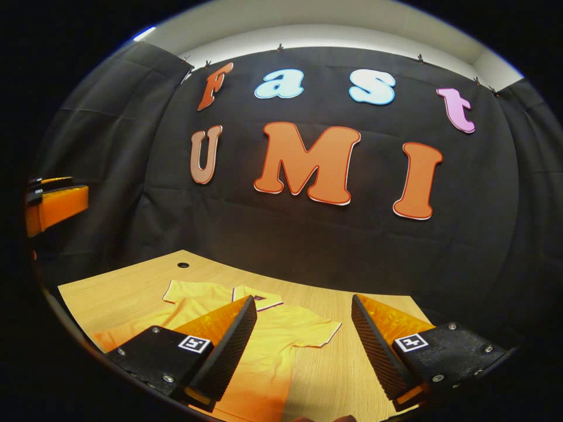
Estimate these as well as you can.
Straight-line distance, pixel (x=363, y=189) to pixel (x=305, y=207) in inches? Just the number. 8.5
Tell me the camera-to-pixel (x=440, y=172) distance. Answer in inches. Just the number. 19.3
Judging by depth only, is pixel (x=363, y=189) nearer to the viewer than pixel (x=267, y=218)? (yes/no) Yes.
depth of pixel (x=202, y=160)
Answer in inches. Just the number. 30.7
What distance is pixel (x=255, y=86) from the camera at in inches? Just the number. 26.6
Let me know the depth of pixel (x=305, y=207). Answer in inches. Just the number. 26.1
